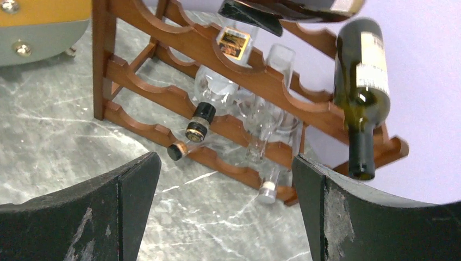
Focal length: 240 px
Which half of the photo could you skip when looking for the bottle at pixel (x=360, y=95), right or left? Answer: left
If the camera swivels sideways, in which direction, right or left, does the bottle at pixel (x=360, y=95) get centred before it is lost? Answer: right
